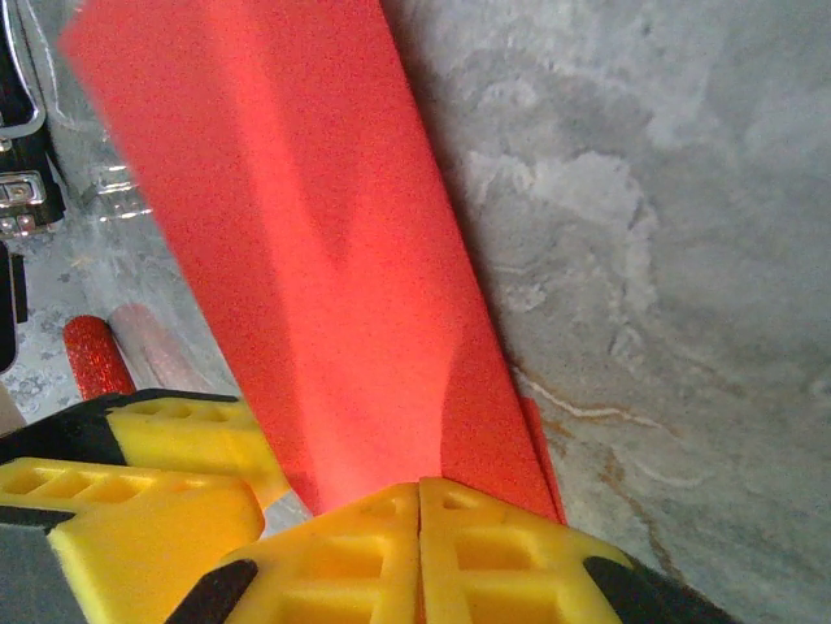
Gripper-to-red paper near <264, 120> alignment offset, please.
Left by 2.9 cm, up by 6.4 cm.
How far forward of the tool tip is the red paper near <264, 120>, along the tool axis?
Roughly 3.0 cm.
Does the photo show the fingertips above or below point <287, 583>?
Above.
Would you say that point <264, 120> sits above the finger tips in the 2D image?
Yes.
